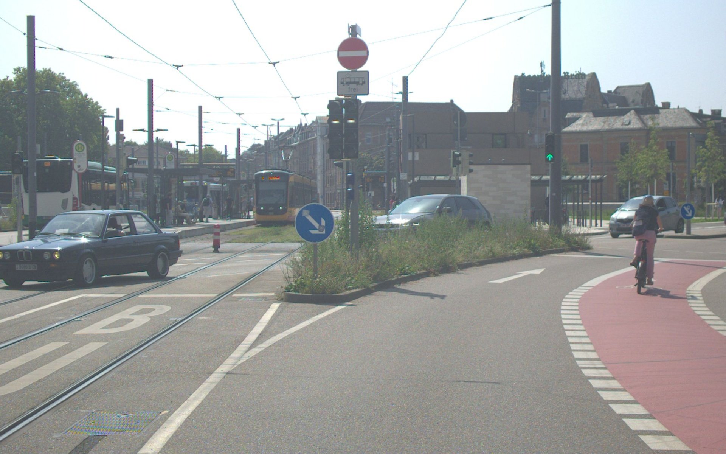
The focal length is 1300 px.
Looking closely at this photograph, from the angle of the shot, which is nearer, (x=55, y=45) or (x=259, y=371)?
(x=259, y=371)

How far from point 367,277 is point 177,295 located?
9.72 feet

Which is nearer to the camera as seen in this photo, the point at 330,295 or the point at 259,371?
the point at 259,371

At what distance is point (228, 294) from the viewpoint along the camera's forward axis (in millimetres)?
20012

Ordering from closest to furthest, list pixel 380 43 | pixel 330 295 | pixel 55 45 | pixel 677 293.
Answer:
1. pixel 330 295
2. pixel 677 293
3. pixel 380 43
4. pixel 55 45

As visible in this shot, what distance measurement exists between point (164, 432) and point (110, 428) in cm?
53

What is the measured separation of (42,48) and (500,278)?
72.0 feet

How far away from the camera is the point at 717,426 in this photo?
8.83 m

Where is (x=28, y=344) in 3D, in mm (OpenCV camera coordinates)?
(-3378, 1236, 13171)

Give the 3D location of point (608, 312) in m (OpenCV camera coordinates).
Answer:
(3.37, 1.22, 17.64)

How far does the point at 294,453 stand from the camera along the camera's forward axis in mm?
7657

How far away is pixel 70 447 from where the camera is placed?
7702 mm

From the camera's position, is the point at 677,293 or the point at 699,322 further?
the point at 677,293

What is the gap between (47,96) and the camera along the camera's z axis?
4102 cm

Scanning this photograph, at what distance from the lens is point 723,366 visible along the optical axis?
40.2ft

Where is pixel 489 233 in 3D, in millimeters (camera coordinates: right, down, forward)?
(3191, 264, 32186)

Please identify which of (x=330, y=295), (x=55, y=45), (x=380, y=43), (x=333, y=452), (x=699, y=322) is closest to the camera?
(x=333, y=452)

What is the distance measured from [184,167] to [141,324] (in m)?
48.3

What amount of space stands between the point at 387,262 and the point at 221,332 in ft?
25.8

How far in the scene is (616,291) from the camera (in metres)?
21.5

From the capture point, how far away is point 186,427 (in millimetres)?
8467

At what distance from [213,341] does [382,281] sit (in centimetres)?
764

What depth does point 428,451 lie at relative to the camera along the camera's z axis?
786 centimetres
